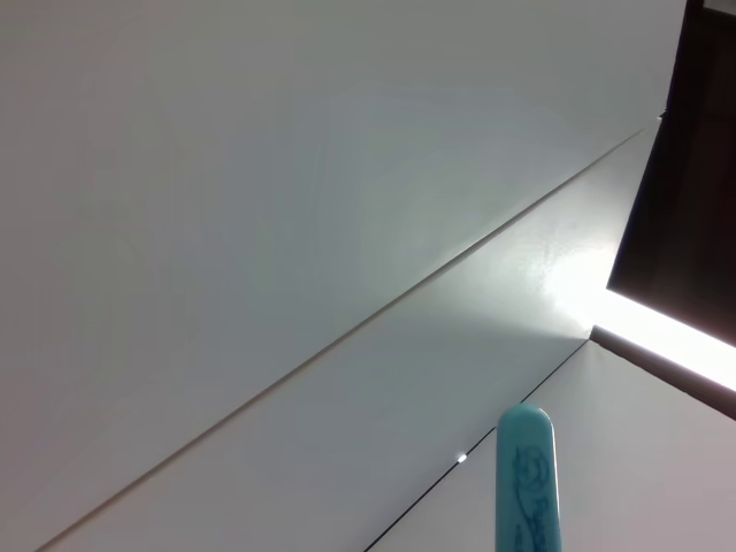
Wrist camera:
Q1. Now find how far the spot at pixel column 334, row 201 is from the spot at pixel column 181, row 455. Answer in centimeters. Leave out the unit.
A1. 21.4

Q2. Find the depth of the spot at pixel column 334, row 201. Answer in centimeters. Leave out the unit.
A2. 49.8

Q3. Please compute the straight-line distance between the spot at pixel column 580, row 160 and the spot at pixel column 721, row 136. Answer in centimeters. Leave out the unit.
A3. 220.9

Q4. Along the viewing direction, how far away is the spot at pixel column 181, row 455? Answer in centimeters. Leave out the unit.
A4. 50.9

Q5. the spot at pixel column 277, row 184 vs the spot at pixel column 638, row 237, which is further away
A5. spot at pixel column 638, row 237

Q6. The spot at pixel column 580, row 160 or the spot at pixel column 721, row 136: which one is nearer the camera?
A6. spot at pixel column 580, row 160

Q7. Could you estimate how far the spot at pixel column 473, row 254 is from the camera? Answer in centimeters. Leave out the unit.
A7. 69.2

